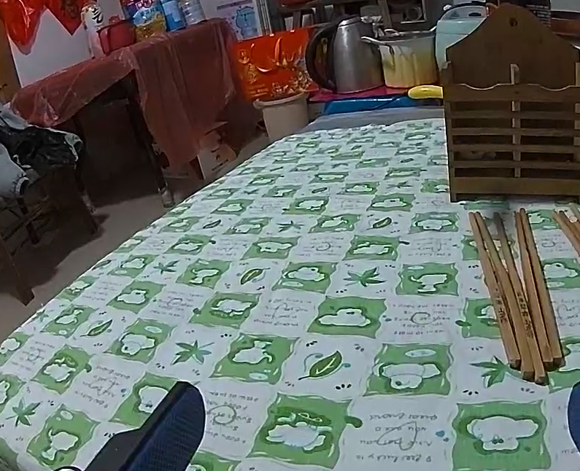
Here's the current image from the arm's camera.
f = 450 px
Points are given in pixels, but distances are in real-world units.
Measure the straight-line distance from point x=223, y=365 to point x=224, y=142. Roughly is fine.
about 220 cm
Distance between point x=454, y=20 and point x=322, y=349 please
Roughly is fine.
about 107 cm
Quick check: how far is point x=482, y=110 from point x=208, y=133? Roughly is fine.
about 194 cm
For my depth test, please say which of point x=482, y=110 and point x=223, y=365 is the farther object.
point x=482, y=110
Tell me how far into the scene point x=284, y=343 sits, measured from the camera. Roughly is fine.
about 27 cm
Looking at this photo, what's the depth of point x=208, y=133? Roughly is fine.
about 219 cm
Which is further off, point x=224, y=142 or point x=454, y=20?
point x=224, y=142
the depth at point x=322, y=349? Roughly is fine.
about 26 cm
